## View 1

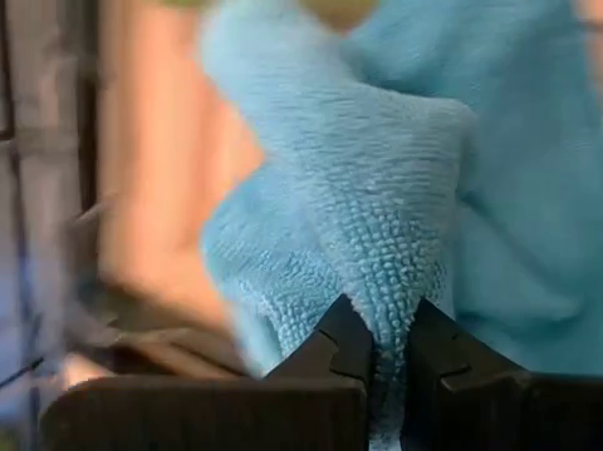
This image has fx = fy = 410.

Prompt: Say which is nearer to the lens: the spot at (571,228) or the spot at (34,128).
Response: the spot at (571,228)

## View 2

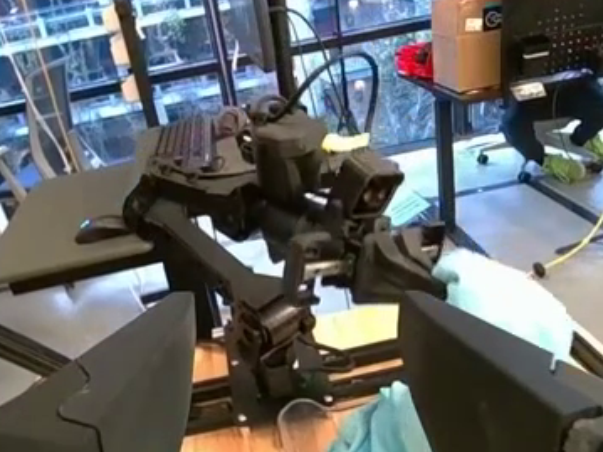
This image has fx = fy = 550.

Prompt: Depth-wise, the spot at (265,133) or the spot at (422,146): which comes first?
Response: the spot at (265,133)

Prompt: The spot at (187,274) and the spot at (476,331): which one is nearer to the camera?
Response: the spot at (476,331)

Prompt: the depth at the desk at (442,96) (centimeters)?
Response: 241.8 centimeters

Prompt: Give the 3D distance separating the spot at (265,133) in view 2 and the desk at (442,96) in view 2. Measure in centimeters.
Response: 208.3 centimeters

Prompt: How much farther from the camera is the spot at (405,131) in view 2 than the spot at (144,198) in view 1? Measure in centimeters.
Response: 355.0 centimeters

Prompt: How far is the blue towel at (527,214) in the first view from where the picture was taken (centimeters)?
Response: 15.3 centimeters

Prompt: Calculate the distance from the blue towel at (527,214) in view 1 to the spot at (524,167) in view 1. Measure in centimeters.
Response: 1.9 centimeters

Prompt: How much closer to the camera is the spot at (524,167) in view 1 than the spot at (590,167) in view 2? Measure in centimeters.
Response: 312.1 centimeters

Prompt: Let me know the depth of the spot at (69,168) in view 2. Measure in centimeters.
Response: 278.4 centimeters

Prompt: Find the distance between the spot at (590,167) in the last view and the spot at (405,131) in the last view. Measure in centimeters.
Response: 114.6 centimeters

